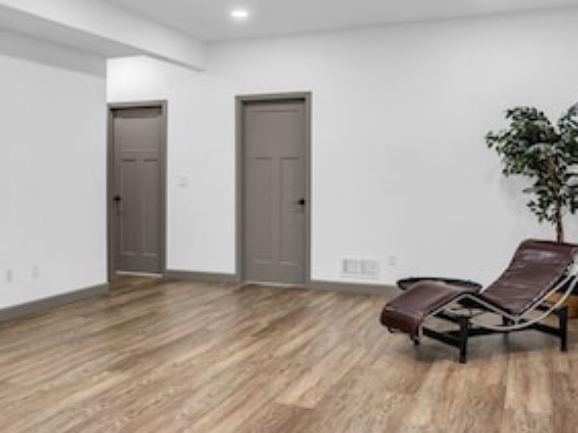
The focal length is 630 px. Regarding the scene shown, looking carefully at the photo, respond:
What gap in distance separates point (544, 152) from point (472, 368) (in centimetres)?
227

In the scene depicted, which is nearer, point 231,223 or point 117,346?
point 117,346

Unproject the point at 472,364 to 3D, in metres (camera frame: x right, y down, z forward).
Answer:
(1.21, 0.97, 4.33)

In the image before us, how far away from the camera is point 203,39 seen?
7.11 metres

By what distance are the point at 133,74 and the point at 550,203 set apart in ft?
16.3

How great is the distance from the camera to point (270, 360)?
435 cm

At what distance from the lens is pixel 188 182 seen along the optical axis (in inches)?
292

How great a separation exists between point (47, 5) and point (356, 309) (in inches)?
149

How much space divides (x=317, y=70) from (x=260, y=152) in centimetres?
113

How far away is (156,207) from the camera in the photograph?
7.65 meters

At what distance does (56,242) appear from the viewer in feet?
19.5

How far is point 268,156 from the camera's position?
23.4ft

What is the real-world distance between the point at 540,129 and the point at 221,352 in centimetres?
336

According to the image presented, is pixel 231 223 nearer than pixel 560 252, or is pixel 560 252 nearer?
pixel 560 252

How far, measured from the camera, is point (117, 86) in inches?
304

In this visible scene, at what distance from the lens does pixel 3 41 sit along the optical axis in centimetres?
524

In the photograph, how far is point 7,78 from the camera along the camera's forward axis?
5.30 metres

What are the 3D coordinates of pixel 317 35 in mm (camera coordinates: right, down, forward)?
(301, -1995, 6805)

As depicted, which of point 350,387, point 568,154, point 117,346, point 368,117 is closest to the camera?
point 350,387

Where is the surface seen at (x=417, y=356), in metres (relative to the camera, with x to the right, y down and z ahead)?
(0.88, 0.96, 4.50)

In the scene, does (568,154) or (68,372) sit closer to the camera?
(68,372)

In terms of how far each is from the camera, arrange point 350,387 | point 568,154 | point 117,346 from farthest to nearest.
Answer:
point 568,154, point 117,346, point 350,387

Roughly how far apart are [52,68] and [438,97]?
3.80 meters
